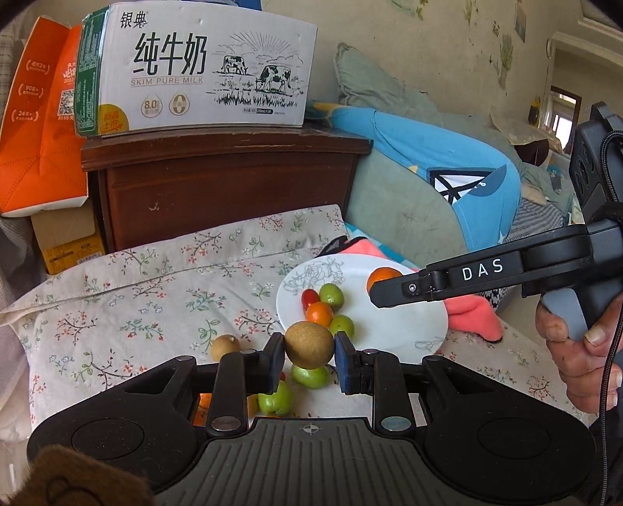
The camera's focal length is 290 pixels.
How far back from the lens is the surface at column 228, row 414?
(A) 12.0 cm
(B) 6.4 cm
(B) 6.4 cm
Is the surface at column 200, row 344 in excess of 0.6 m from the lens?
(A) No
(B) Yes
(A) No
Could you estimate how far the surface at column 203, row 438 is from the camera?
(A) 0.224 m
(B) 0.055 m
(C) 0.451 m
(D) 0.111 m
(B) 0.055 m
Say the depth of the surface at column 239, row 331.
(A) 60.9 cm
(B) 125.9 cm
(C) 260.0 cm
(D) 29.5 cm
(D) 29.5 cm
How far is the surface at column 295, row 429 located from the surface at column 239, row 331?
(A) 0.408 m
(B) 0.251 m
(B) 0.251 m
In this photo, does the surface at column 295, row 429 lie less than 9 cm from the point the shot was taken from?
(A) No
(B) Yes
(B) Yes
